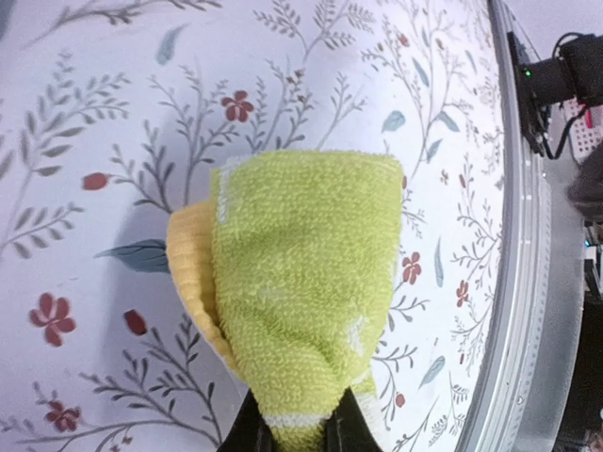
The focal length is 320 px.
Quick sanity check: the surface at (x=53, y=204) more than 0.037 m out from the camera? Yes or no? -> yes
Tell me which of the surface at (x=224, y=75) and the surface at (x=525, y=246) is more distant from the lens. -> the surface at (x=525, y=246)
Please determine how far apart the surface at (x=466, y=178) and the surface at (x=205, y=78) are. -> 0.190 m
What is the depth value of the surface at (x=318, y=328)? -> 0.069 m
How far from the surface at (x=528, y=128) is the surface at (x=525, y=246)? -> 0.146 m
